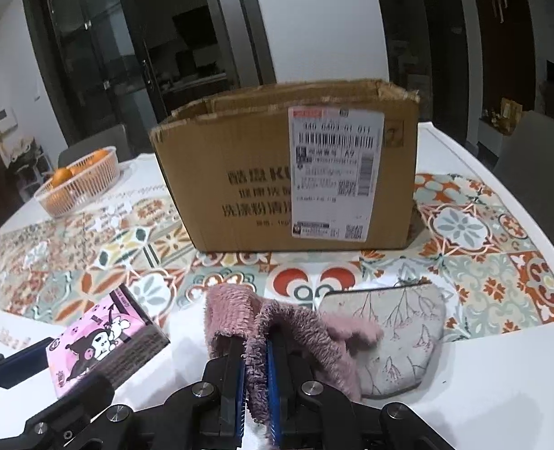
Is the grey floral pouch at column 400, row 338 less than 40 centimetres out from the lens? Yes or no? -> Yes
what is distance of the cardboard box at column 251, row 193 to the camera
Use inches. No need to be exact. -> About 10 inches.
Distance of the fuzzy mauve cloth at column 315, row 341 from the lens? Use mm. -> Close to 106 millimetres.
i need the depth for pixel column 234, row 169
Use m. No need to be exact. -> Pixel column 234, row 169 sits about 0.24 metres away.
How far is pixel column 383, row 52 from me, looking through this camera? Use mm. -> The depth is 1155 millimetres.
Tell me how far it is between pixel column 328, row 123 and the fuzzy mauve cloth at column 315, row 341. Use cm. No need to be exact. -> Best guess: 16 centimetres.
